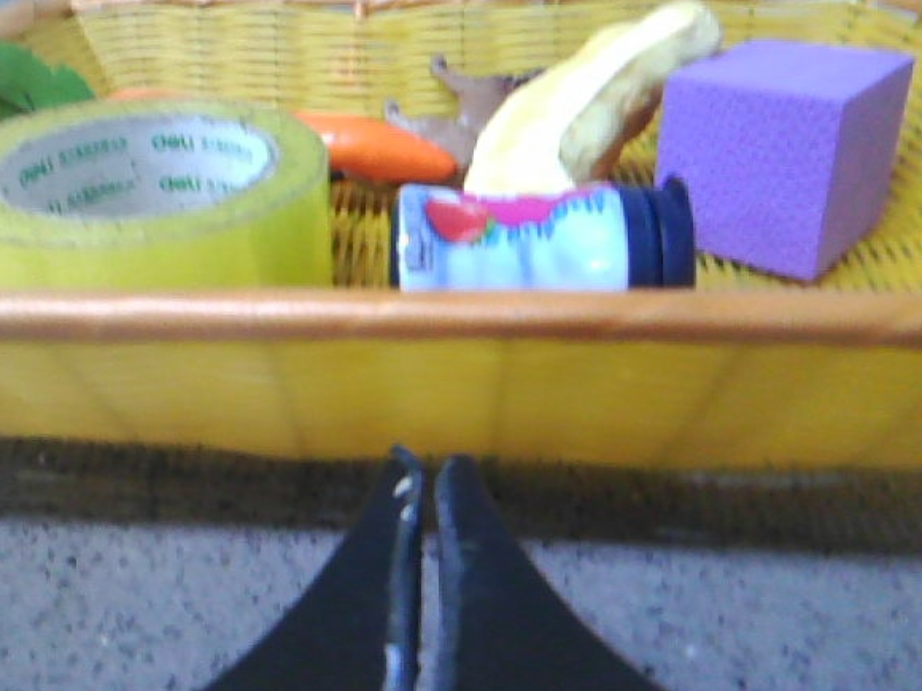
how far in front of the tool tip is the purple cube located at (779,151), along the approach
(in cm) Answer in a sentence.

In the gripper's forward direction, the gap from the tips to the purple cube located at (779,151) measures 15.2 centimeters.

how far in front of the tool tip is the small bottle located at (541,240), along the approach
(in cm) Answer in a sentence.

In the gripper's forward direction, the gap from the tips to the small bottle located at (541,240) measures 10.1 centimeters.

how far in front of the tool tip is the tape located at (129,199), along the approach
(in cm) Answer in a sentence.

In the gripper's forward direction, the gap from the tips to the tape located at (129,199) measures 17.5 centimeters.

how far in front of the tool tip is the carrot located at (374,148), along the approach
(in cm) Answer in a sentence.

In the gripper's forward direction, the gap from the tips to the carrot located at (374,148) measures 21.3 centimeters.

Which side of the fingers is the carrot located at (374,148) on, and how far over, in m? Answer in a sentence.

The horizontal offset in the image from the tool tip to the carrot located at (374,148) is 0.015 meters left.

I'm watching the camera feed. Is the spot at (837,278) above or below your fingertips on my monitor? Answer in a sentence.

In the photo, the spot at (837,278) is above the fingertips.

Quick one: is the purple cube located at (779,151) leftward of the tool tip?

Nope

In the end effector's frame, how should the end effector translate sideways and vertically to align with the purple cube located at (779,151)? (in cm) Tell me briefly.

Shift 11.7 centimeters right and 2.8 centimeters up.

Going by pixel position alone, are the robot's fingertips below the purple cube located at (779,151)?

Yep.

